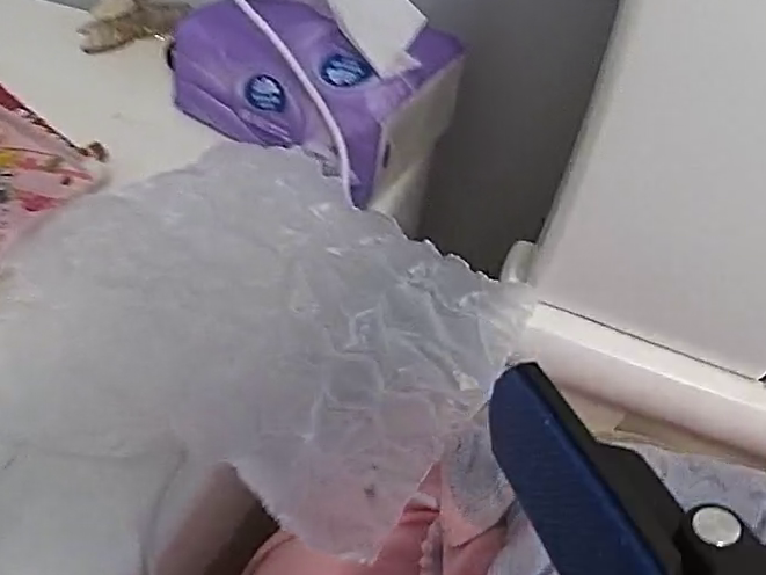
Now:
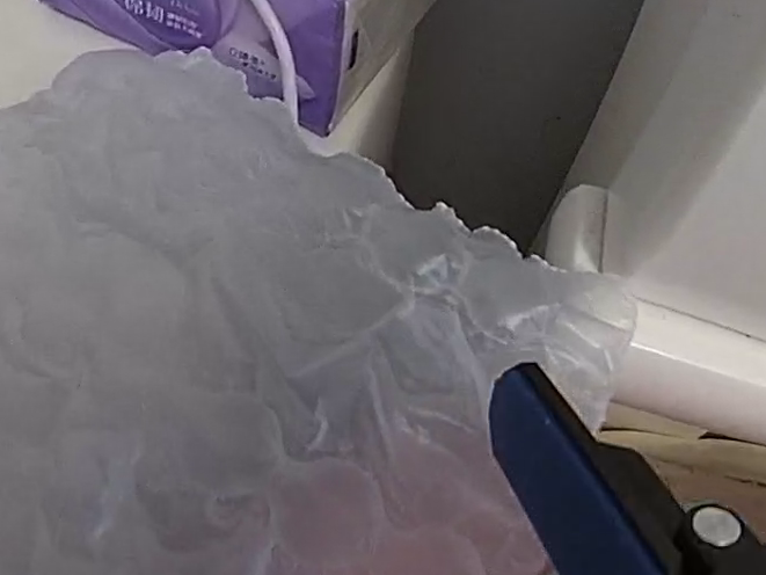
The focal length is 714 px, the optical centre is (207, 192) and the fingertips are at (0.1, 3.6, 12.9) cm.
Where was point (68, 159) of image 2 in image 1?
[217, 197]
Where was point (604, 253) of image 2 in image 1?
[526, 276]
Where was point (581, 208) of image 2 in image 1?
[517, 252]
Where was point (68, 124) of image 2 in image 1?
[215, 182]
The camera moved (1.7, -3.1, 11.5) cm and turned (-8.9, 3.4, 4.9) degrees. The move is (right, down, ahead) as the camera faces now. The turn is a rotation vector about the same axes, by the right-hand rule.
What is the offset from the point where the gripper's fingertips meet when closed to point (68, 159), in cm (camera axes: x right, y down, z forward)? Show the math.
Match in image 1: (217, 197)
Lens distortion: small
With the camera's turn undone = (217, 197) rotated by (8.9, -3.4, -4.9) degrees = (170, 86)
Disparity in x = 170 - 68 = 102 px
Pixels from centre = 170 - 207 = -37 px
Depth = (focal length * move right - pixels from centre * move ahead) / disparity = (714 * 1.7 - (-37) * 11.5) / 102 = (1213.8 - (-425.5)) / 102 = 1639.3 / 102 = 16.1 cm
Right of the camera = (x - centre x) * depth / focal length = (68 - 207) * 16.1 / 714 = -3.1 cm
Down from the camera = (y - centre y) * depth / focal length = (159 - 192) * 16.1 / 714 = -0.7 cm
From the fingertips = (right, down, depth) - fingertips = (-3.1, -0.7, 16.1) - (0.1, 3.6, 12.9) = (-3.2, -4.3, 3.2) cm
Is that point where the fingertips would close? no
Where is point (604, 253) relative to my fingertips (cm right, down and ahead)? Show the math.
Match in image 1: (526, 276)
Lens distortion: significant, but it mostly cancels in the depth
With the camera's turn undone = (526, 276) rotated by (8.9, -3.4, -4.9) degrees = (477, 139)
Disparity in x = 477 - 604 = -127 px
Pixels from centre = 477 - 207 = 270 px
Depth = (focal length * move right - pixels from centre * move ahead) / disparity = (714 * 1.7 - 270 * 11.5) / (-127) = (1213.8 - 3105) / (-127) = -1891.2 / (-127) = 14.9 cm
Right of the camera ~ 9.3 cm
Down from the camera ~ 1.4 cm
From the fingertips = (right, down, depth) - fingertips = (9.3, 1.4, 14.9) - (0.1, 3.6, 12.9) = (9.2, -2.2, 2.0) cm
Is that point where the fingertips would close? no
